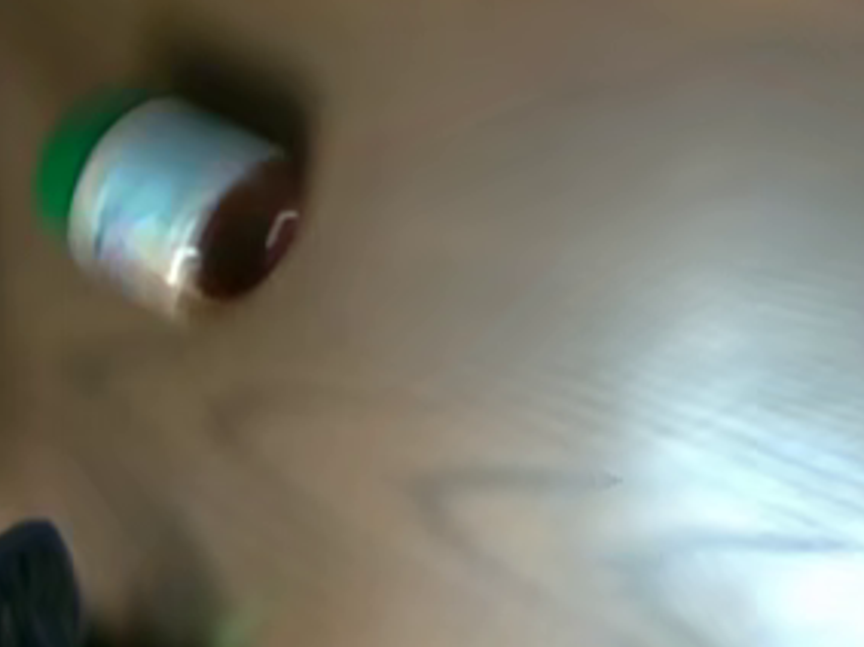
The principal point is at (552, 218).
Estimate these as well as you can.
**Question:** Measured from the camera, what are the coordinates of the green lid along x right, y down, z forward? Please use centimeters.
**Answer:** -17.6, -4.0, 38.1

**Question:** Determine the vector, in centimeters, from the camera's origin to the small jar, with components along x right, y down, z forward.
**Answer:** -14.2, -1.0, 36.4

